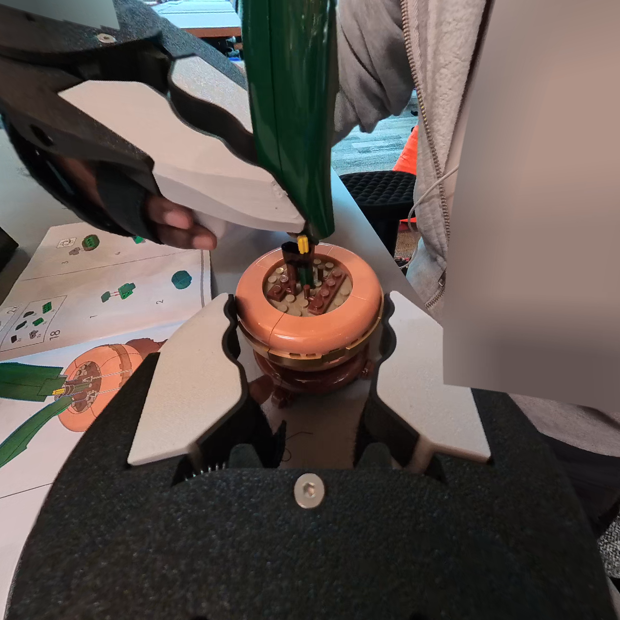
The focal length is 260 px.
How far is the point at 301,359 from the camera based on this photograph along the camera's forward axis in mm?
116

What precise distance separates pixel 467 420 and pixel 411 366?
21 millimetres

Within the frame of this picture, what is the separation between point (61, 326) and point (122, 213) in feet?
0.494

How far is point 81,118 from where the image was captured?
0.086 metres

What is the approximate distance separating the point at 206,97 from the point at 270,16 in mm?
53

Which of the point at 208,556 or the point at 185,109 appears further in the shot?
the point at 185,109

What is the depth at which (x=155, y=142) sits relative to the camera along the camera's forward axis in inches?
3.56

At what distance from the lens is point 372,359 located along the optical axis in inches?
7.40

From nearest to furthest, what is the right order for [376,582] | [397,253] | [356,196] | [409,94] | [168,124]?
[376,582] < [168,124] < [409,94] < [356,196] < [397,253]

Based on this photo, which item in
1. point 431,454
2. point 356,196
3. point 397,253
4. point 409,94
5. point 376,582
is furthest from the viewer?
point 397,253

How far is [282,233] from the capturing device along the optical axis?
290 mm

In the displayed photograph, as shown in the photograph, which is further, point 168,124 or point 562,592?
point 168,124

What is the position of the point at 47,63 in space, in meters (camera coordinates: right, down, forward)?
(-0.092, -0.087, 0.092)

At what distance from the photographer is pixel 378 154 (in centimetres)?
216.1

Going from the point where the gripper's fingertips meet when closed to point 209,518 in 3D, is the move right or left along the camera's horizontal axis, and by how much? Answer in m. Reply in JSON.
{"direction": "left", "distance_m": 0.018}

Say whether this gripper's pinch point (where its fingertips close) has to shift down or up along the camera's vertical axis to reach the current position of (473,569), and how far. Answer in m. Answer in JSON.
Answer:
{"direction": "down", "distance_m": 0.049}

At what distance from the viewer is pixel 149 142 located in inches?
3.54

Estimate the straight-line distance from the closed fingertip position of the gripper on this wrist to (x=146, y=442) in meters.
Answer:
0.100

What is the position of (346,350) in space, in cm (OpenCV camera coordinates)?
(1.7, 1.9, 12.0)

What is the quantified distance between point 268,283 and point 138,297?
6.03 inches

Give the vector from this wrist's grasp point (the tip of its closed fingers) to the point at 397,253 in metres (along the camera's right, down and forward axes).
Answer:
(0.454, -0.284, 1.207)

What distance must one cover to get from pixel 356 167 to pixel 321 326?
2236mm

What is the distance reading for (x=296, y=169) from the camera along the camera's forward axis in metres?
0.095

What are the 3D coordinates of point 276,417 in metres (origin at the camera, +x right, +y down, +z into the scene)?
(-0.021, 0.068, 0.164)

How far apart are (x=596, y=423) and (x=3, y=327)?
1.527 feet

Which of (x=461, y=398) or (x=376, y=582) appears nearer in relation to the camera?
(x=376, y=582)

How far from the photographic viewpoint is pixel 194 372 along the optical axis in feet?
0.264
